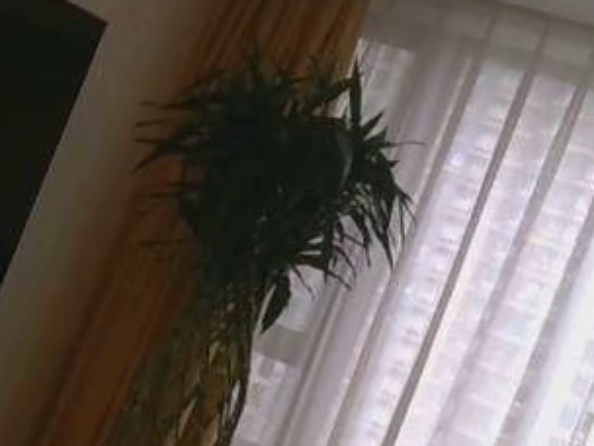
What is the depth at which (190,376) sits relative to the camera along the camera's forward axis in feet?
6.746

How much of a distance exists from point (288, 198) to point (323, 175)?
0.414ft

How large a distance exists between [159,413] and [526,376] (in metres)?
1.170

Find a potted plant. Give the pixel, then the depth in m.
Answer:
[270,188], 1.952 m

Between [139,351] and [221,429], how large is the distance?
0.840 metres

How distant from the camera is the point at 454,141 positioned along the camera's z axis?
268.2 cm

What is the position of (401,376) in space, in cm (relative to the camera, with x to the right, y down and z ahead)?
(35.2, 51.6, 254.6)

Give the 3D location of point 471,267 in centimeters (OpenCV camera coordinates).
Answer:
(58.9, 14.7, 255.2)

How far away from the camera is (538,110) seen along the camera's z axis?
260.3cm

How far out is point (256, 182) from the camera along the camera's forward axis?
1957mm

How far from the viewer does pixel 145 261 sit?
2.775 m

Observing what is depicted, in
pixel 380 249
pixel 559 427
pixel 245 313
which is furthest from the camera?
pixel 380 249

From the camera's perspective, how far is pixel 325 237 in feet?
6.879

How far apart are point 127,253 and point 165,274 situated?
0.169 m

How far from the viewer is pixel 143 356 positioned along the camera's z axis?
8.779ft

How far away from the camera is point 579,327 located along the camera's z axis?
2.391 metres

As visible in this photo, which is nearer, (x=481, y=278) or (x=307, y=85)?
(x=307, y=85)

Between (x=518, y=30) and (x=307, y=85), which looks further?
(x=518, y=30)
